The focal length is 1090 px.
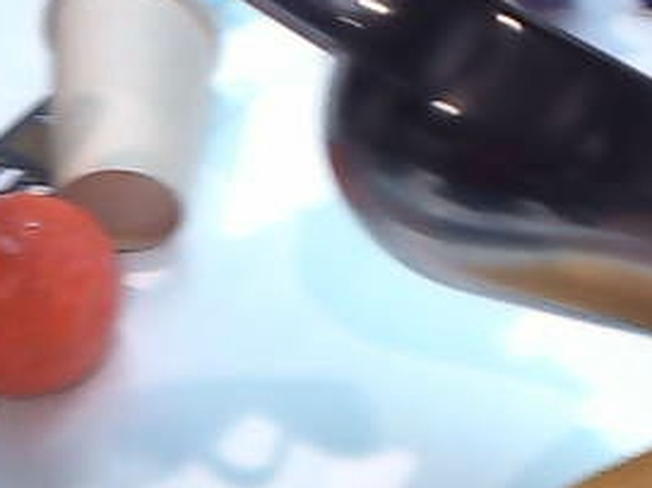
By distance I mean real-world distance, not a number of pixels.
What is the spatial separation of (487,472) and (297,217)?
144 mm

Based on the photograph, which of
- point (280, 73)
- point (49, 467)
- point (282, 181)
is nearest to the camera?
point (49, 467)

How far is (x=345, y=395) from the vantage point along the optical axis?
387mm

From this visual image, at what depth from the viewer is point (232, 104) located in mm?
506

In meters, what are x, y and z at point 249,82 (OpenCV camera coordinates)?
(-0.036, -0.073, 0.513)

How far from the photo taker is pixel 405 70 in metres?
0.188

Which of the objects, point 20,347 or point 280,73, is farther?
point 280,73

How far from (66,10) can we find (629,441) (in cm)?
28.1

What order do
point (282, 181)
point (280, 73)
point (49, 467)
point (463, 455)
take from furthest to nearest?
1. point (280, 73)
2. point (282, 181)
3. point (49, 467)
4. point (463, 455)

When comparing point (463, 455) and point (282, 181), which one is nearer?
point (463, 455)

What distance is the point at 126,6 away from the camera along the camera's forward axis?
1.494 feet

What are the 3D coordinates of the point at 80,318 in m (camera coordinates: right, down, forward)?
(-0.086, 0.026, 0.381)

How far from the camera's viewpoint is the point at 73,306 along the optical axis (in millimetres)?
377

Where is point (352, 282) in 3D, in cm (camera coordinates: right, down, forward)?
(1.0, 1.5, 42.1)

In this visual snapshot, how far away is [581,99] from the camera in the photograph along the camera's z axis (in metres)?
0.180

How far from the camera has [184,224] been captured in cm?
46.2

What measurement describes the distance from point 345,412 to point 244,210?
0.115m

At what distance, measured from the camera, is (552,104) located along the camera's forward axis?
0.589 feet

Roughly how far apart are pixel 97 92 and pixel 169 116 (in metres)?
0.030

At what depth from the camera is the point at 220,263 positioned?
0.443 meters

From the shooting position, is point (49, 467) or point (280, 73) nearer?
point (49, 467)

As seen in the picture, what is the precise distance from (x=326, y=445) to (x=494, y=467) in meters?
0.058
